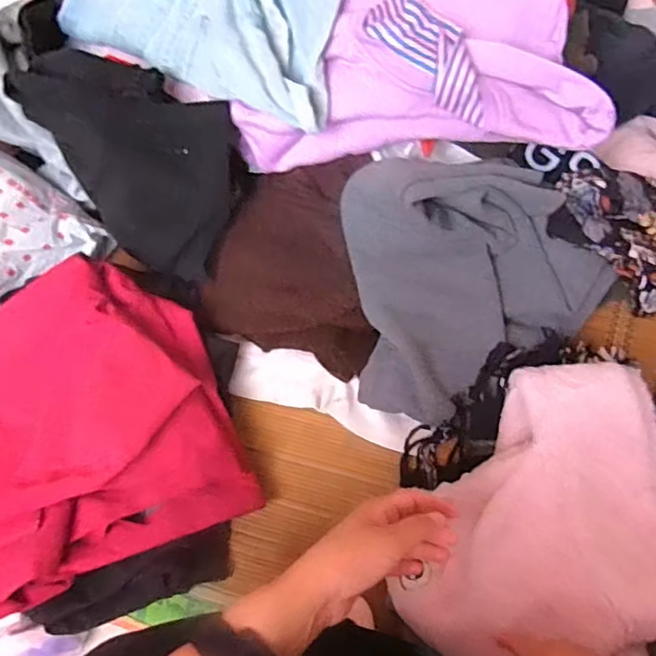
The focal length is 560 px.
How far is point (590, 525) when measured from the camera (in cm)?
43.0

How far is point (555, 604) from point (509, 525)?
0.254ft

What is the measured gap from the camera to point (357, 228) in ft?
2.135

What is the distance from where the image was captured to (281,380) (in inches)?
26.37

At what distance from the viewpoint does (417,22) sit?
1.968 ft

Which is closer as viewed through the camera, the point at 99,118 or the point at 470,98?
the point at 470,98

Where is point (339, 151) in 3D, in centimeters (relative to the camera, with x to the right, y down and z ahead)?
(1.7, -18.2, 64.6)

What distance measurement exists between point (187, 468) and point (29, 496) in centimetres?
14.2

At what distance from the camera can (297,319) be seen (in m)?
0.679

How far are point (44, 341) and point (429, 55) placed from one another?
0.480 m

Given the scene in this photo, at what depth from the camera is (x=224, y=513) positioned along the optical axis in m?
0.567

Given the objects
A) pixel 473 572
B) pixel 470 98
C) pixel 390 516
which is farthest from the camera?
pixel 470 98

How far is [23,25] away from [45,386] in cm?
45.9

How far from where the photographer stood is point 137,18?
75.7 cm

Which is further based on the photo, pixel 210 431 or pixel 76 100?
pixel 76 100

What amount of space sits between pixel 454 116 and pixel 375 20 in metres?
0.116

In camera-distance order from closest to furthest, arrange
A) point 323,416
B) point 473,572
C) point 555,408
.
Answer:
point 473,572
point 555,408
point 323,416

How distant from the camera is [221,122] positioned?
0.695m

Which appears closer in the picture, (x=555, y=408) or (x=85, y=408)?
(x=555, y=408)

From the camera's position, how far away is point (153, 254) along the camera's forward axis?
70.9 cm

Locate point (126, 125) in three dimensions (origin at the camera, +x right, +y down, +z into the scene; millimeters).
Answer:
(-213, -210, 686)

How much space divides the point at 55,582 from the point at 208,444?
0.184 m

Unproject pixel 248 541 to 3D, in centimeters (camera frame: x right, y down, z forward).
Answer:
(-8.5, 23.6, 58.7)
